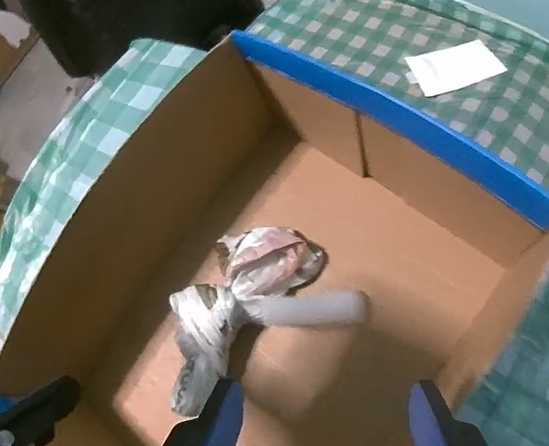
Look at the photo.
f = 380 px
How much more distant than pixel <353, 139> is pixel <430, 0>? No need to be exact.
Compared with pixel <353, 139>, pixel <430, 0> is farther from the lens by 45 centimetres.
the depth at pixel <4, 352>? No need to be exact.
Pixel <4, 352> sits 20 centimetres from the camera.
Which is the more distant of pixel <205, 195> and pixel <106, 246>?
For pixel <205, 195> versus pixel <106, 246>, the deeper object is pixel <205, 195>.
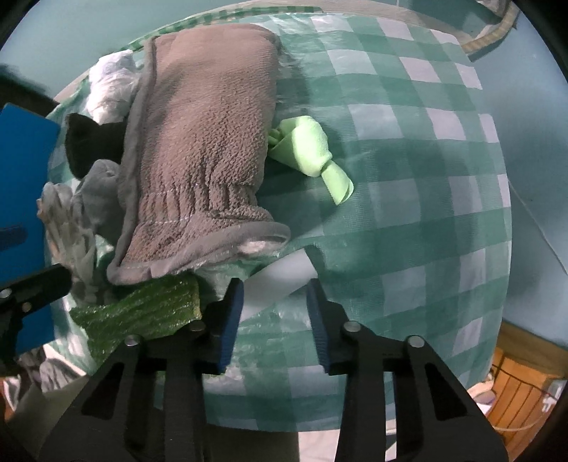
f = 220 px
How much more distant than pixel <234, 307> is pixel <304, 103>? No need to be exact.
Compared with pixel <234, 307>, pixel <304, 103> is farther from the lens by 5 centimetres.
the depth at pixel <307, 182>? No need to be exact.
Pixel <307, 182> sits 14 centimetres from the camera.
